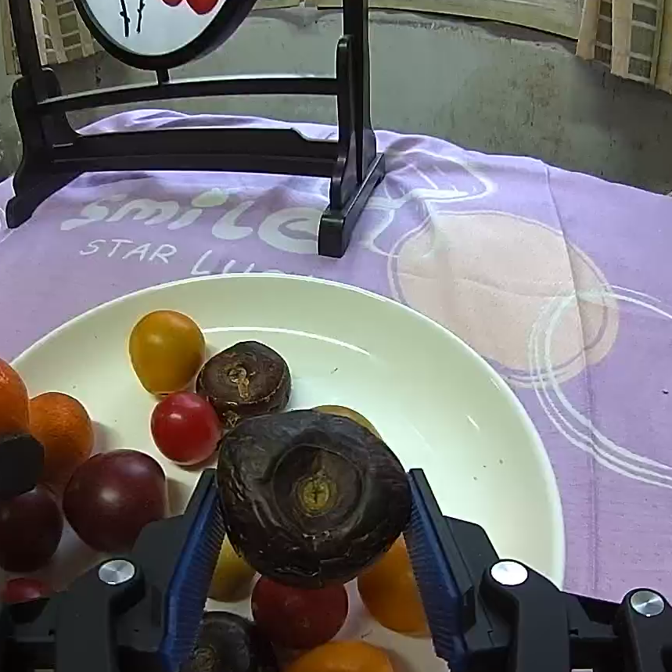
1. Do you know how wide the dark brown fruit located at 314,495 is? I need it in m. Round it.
About 0.04m across.
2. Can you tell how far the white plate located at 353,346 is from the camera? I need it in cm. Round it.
It's about 24cm away.
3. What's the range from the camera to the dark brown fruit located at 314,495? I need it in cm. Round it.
Its depth is about 10cm.
